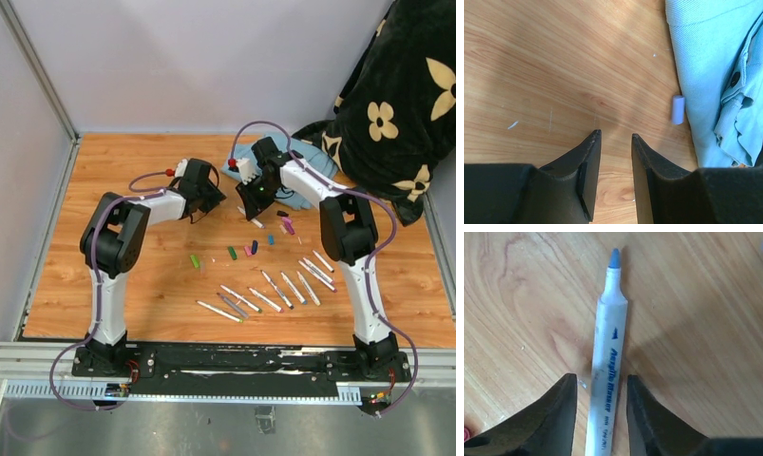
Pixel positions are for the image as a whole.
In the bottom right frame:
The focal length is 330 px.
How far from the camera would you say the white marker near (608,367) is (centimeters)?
Approximately 14.3 centimetres
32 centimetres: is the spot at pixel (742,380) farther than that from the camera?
No
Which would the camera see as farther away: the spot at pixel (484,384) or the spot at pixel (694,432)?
The spot at pixel (484,384)
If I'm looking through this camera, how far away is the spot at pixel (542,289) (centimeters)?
Approximately 14.5 centimetres
